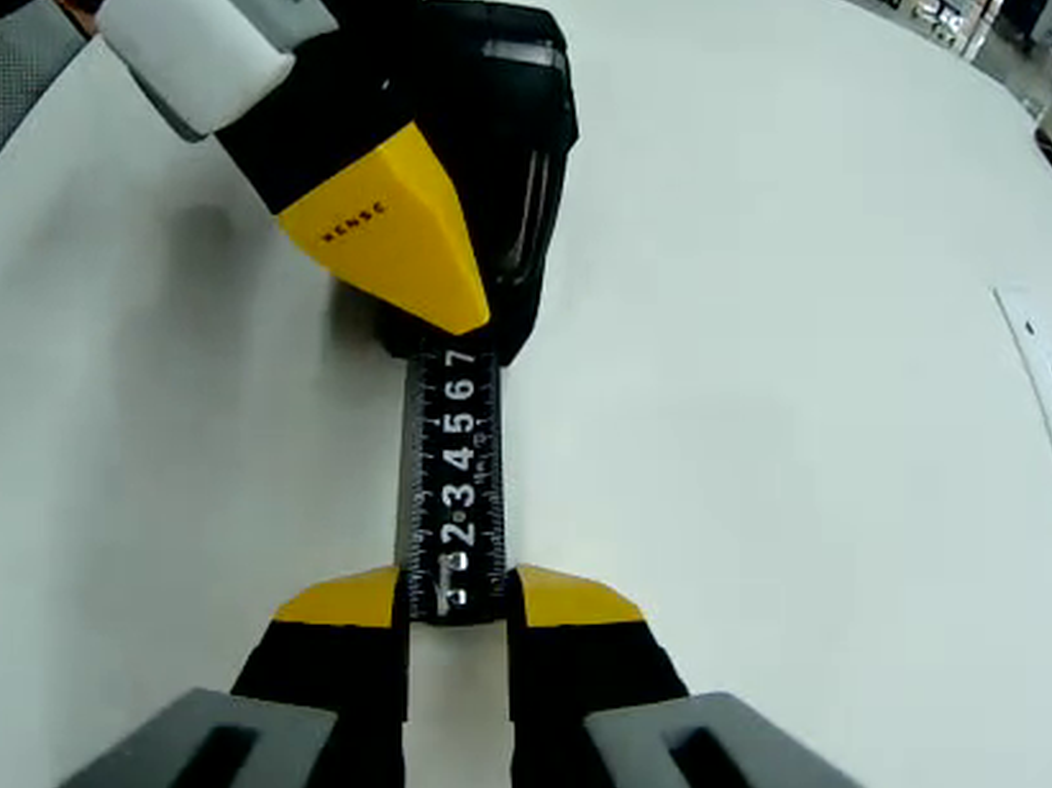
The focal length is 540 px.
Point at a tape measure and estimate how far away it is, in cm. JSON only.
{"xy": [456, 449], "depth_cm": 12.8}
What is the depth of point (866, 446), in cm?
15.2
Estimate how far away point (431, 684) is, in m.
0.112
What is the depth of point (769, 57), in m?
0.307
